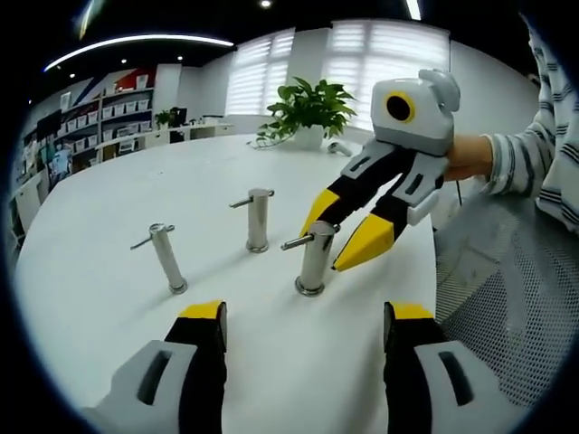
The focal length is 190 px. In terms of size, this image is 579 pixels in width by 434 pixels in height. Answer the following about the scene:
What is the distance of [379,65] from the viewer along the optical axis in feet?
5.65

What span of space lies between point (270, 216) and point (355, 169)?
147 millimetres

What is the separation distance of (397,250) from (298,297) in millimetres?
162

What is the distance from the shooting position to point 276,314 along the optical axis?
139 mm

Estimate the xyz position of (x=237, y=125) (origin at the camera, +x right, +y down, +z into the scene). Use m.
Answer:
(-1.348, -1.998, 3.485)

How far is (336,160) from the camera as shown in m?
0.74

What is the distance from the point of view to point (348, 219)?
299 millimetres

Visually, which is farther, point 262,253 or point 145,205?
point 145,205

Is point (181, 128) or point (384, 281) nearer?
point (384, 281)

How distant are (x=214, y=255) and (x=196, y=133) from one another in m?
4.00

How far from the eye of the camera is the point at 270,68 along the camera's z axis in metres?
2.63

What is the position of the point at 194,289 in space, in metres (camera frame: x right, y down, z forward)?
(-0.095, 0.060, 0.141)

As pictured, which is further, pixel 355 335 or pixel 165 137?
pixel 165 137

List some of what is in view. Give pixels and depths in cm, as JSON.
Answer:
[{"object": "potted plant", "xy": [308, 108], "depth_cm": 74.0}]

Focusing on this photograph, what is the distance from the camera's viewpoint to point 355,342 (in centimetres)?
12.3

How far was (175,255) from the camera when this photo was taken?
171 mm

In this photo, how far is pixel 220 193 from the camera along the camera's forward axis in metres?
0.32

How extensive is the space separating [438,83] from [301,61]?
3226mm
